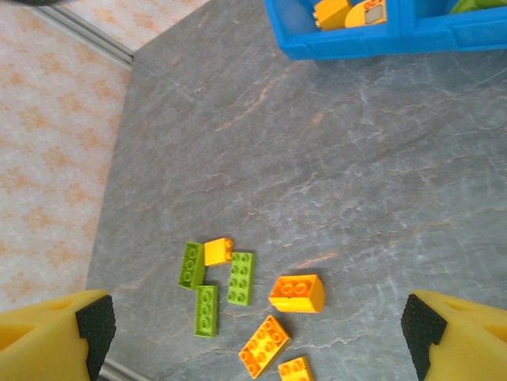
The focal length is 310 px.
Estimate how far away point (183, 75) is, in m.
0.62
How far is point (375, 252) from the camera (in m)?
0.31
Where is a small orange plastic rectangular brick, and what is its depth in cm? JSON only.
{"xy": [295, 369], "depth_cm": 31.7}
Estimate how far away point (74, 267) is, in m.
0.73
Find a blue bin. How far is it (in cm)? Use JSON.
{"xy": [420, 25], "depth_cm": 27.7}
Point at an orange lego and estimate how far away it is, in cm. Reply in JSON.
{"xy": [296, 293], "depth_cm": 31.7}
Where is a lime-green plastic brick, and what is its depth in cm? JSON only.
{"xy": [243, 261], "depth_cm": 39.1}
